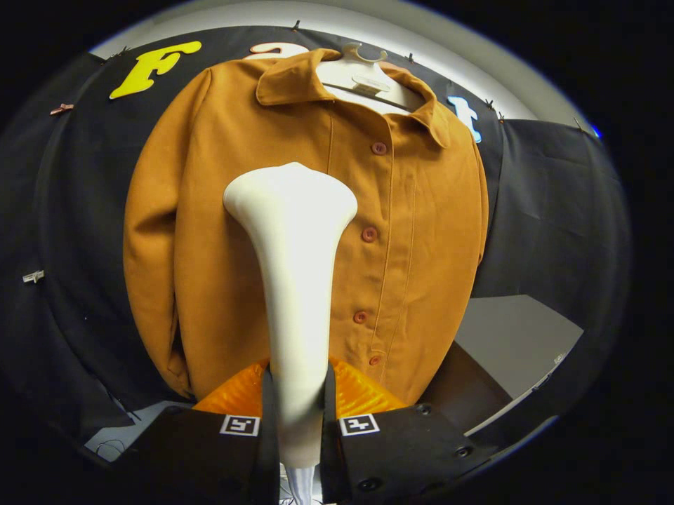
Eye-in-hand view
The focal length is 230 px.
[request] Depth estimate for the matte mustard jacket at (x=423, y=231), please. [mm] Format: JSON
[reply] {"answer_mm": 234}
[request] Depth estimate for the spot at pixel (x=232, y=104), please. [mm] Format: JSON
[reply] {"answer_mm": 145}
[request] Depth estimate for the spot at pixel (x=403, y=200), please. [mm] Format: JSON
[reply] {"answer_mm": 220}
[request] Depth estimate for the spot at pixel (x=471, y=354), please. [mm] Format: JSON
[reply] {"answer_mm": 243}
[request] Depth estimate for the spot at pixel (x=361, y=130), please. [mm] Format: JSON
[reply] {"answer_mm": 184}
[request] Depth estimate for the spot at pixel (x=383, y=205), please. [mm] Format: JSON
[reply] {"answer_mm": 212}
